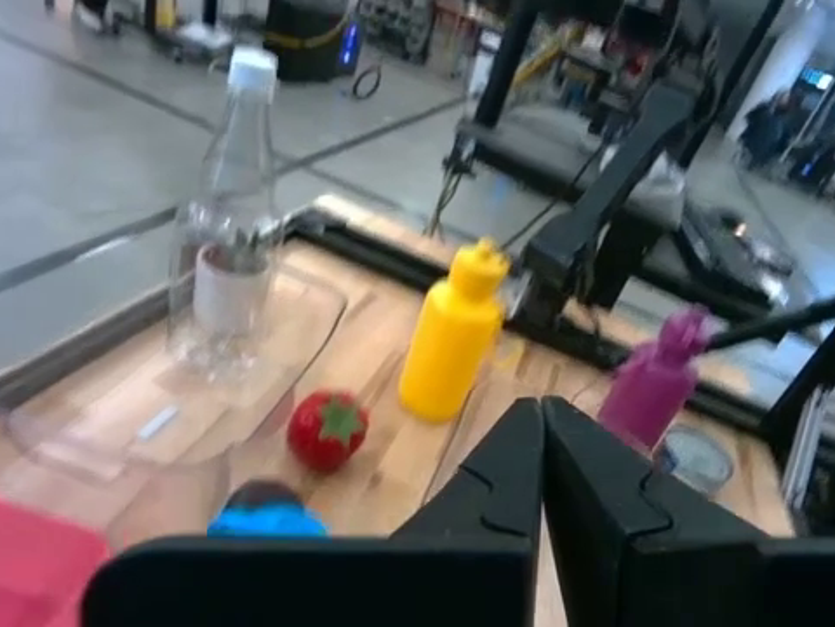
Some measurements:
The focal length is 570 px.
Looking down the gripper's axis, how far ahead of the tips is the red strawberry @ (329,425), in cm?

In the gripper's forward direction, the gap from the tips to the red strawberry @ (329,425) measures 31 centimeters.

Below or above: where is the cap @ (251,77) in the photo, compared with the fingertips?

In the photo, the cap @ (251,77) is above the fingertips.

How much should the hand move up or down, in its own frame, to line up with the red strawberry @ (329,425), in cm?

The TCP, moving up or down in gripper coordinates to center on the red strawberry @ (329,425), needs to go 19 centimeters down.

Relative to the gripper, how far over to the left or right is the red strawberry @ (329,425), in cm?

Laterally, the red strawberry @ (329,425) lies away from the gripper tips by 14 centimeters to the left.

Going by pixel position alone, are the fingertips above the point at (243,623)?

Yes.

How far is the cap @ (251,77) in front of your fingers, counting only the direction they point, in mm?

Along the tool axis, the cap @ (251,77) sits beyond the tool tip by 333 millimeters.

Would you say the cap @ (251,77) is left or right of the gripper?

To center on the cap @ (251,77), the arm must translate left.

